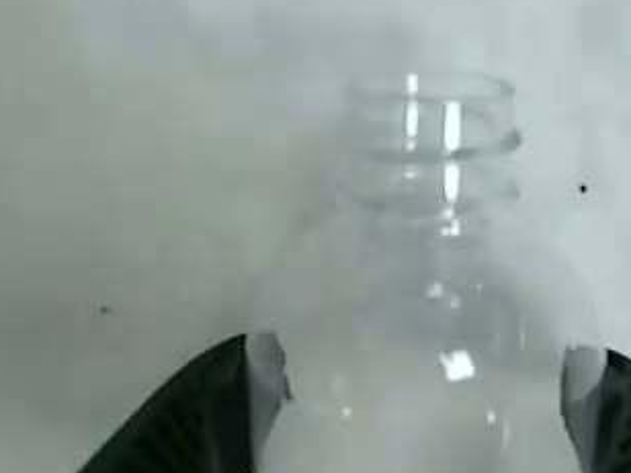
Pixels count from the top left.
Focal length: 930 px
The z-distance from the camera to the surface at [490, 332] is 13cm.
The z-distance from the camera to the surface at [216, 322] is 14cm.
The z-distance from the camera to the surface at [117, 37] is 13cm.
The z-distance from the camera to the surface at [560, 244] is 13cm.
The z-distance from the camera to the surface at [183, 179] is 13cm.
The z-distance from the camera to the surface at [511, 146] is 13cm.
